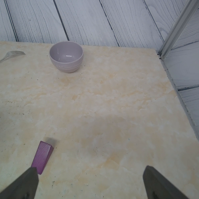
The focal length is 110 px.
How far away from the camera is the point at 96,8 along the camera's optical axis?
45.0 cm

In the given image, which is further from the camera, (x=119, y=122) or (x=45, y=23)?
(x=45, y=23)

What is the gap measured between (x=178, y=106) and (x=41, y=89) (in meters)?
0.450

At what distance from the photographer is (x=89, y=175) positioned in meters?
0.243

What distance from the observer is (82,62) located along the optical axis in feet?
1.450

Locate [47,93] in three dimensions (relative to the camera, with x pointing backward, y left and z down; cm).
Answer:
(-34.5, 16.7, -1.6)

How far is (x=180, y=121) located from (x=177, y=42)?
29.7cm

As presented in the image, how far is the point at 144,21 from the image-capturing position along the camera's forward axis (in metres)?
0.489

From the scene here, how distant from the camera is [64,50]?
403 millimetres

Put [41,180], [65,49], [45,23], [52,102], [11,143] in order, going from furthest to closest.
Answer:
[45,23] → [65,49] → [52,102] → [11,143] → [41,180]

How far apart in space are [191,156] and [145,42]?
0.451 meters

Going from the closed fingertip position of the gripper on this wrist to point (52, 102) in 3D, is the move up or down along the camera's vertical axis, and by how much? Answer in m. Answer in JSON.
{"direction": "up", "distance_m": 0.048}

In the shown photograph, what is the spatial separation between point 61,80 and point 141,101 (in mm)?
276

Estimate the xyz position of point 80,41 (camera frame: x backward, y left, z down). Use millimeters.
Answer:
(-515, 90, -243)

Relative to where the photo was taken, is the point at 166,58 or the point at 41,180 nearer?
the point at 41,180

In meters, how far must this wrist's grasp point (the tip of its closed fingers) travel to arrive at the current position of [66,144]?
0.202

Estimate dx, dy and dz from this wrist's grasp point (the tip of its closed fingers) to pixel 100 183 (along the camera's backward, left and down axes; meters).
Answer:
(-0.145, -0.007, 0.118)

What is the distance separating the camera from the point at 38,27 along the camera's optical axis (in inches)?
18.55

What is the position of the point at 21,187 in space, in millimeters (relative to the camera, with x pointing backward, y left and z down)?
(-66, 50, 53)

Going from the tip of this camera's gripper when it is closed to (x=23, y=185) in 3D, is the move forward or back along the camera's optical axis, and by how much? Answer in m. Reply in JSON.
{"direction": "back", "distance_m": 0.025}

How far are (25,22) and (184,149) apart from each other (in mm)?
695

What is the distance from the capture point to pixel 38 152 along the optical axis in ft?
0.788

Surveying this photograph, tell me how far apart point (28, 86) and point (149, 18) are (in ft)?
1.729

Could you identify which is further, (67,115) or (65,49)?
(65,49)

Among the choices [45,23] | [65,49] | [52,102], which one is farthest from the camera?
[45,23]

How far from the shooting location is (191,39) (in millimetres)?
430

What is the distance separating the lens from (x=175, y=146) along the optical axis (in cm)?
30.5
